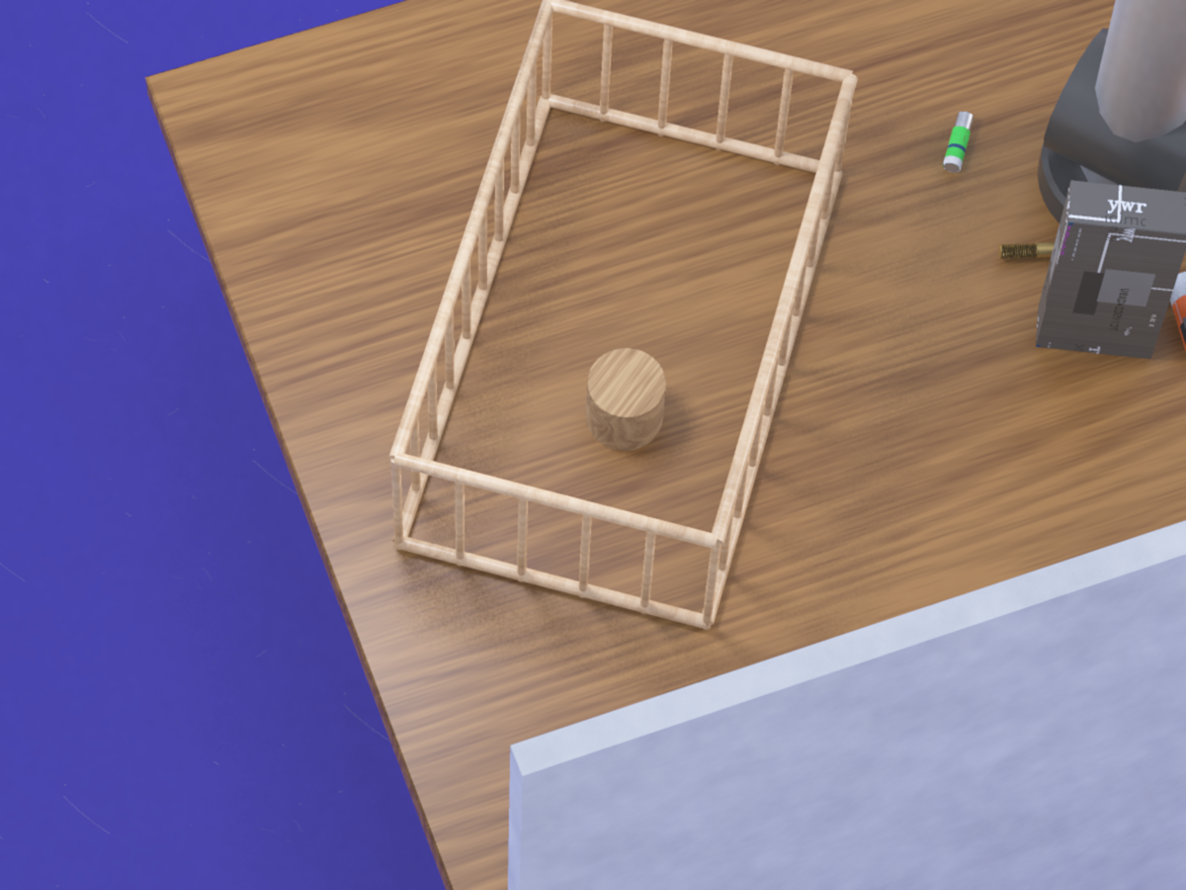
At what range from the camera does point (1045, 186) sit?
308.1 centimetres

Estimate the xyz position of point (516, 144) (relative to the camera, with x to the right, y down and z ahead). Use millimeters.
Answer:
(-59, -231, 3011)

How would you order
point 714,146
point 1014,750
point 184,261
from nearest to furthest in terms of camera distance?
point 1014,750 < point 714,146 < point 184,261

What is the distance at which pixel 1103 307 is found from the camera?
297.2cm

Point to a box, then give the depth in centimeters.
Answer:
(1112,269), 292.1 centimeters

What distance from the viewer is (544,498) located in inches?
110.31

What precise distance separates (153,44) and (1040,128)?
3.848 ft

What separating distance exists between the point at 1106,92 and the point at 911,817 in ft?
2.250

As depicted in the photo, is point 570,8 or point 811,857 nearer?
point 811,857

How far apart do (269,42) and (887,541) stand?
25.77 inches

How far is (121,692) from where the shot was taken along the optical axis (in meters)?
3.643

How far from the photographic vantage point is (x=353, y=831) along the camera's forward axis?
3.586m

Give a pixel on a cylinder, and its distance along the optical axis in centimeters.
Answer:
(626, 399), 294.6 centimeters

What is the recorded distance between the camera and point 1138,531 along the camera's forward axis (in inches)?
116.86

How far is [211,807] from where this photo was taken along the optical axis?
141.46 inches

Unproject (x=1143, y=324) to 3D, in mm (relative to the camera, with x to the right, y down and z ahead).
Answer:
(422, -92, 2990)

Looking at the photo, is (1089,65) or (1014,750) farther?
(1089,65)

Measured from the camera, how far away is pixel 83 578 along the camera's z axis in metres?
3.695

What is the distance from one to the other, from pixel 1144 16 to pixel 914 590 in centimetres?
46.3
